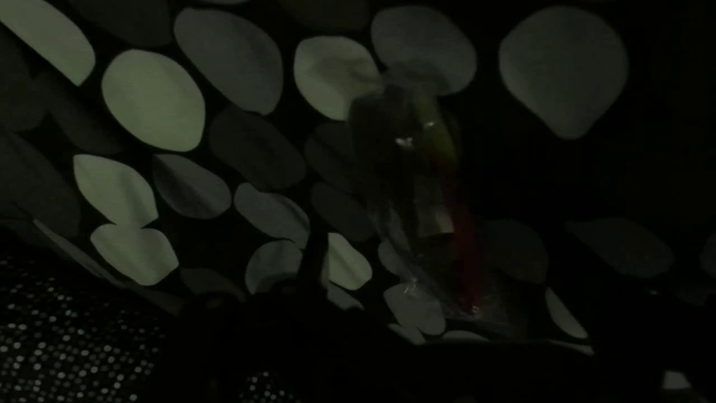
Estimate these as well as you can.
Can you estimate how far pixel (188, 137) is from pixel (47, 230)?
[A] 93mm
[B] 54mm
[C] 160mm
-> C
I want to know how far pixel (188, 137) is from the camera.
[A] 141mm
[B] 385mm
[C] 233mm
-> C
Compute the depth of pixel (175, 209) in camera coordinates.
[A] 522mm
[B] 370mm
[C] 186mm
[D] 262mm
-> D
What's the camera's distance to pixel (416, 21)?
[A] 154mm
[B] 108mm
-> A
